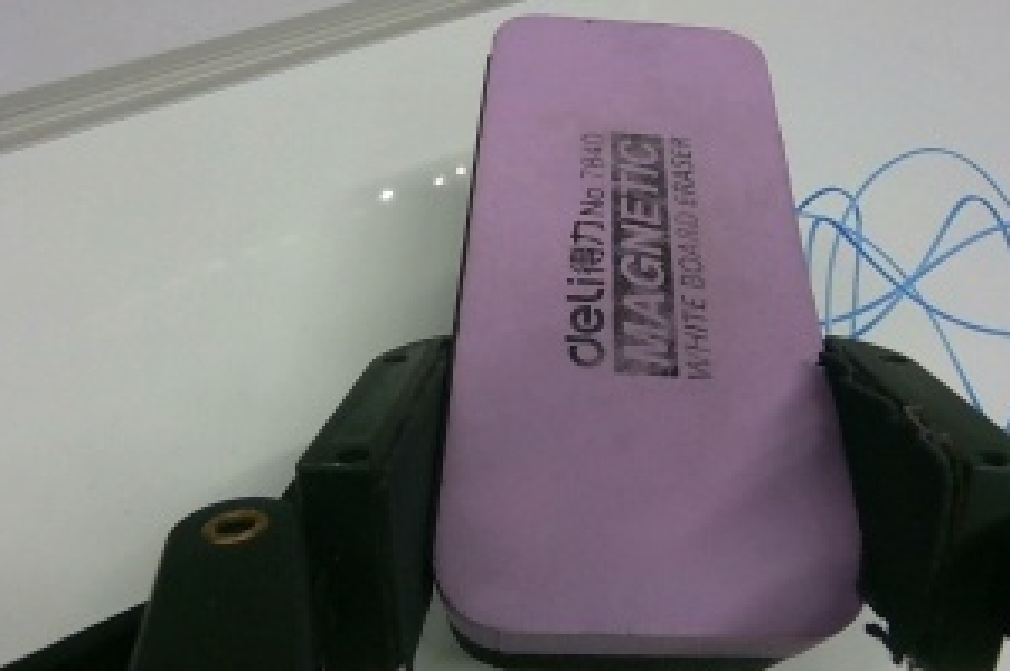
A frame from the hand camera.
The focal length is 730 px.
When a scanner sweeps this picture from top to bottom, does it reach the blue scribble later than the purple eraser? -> no
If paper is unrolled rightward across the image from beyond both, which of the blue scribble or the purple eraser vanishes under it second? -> the blue scribble
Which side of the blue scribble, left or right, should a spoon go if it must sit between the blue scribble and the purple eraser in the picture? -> left
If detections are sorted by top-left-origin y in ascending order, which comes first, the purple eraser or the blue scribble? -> the blue scribble
